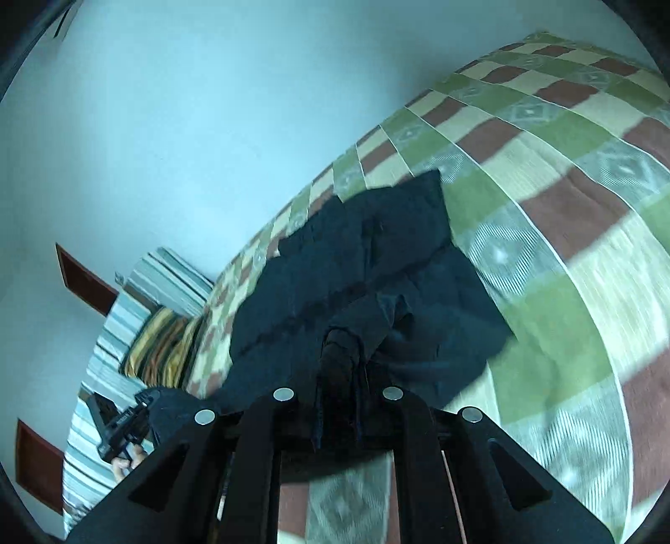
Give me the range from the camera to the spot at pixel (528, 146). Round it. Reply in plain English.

Roughly 24 centimeters from the viewpoint.

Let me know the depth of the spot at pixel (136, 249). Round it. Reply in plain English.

122 centimeters from the camera.

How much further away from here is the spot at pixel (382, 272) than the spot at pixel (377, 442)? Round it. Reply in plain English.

The spot at pixel (382, 272) is 24 centimeters farther back.

